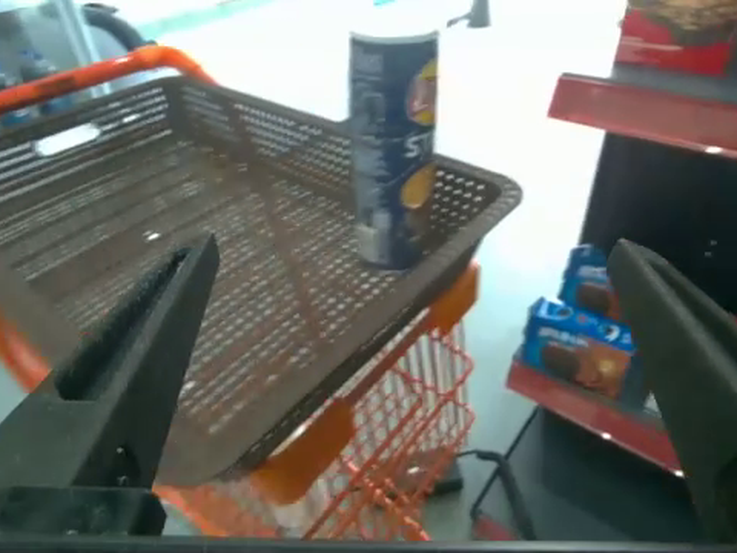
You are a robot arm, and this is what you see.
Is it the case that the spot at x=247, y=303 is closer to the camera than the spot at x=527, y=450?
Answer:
yes
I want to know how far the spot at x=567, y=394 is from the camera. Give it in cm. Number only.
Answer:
69.7
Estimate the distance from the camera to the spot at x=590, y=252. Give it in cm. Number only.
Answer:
78.0
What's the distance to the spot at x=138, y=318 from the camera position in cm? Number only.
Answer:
9.8
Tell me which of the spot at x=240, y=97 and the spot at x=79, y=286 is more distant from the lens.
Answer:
spot at x=240, y=97
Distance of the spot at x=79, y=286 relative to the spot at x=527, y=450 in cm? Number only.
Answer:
94.7
